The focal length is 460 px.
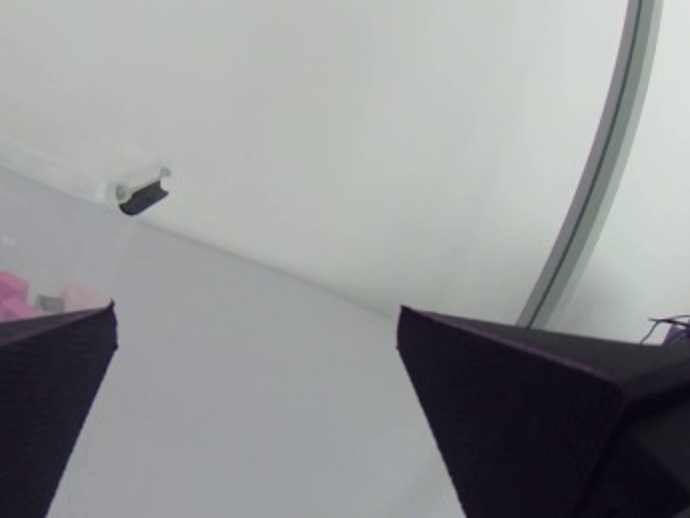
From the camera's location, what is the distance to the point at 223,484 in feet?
0.981

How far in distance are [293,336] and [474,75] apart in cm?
58.1

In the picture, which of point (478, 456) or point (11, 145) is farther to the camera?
point (11, 145)

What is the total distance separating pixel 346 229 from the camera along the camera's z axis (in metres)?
0.838

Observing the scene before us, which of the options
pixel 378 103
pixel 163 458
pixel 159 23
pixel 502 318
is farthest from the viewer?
pixel 502 318

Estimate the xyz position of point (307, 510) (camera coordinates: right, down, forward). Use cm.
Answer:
(-2.0, 19.3, 31.1)

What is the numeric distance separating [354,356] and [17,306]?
1.423 feet

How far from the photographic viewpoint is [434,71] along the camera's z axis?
77.7 cm

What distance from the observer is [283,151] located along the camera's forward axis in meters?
0.766

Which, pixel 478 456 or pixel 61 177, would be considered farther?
pixel 61 177

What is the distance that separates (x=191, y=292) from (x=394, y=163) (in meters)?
0.435

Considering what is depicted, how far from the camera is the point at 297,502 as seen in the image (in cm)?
31.6

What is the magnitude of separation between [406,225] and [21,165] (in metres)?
0.710

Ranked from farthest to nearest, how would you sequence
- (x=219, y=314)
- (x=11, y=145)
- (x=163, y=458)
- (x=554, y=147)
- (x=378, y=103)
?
(x=554, y=147)
(x=378, y=103)
(x=219, y=314)
(x=163, y=458)
(x=11, y=145)

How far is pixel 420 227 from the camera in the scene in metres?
0.871

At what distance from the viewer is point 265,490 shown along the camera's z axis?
31.3 centimetres

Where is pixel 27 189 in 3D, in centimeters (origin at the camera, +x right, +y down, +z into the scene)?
(-20.2, -4.0, 23.9)

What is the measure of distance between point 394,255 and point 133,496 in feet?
2.261

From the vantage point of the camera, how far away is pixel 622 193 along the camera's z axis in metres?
0.973

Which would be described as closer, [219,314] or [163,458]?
[163,458]

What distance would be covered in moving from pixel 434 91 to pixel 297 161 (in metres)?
0.285

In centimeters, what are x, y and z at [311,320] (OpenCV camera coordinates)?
(-4.7, 9.1, 67.0)

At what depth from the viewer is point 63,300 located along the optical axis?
0.280m
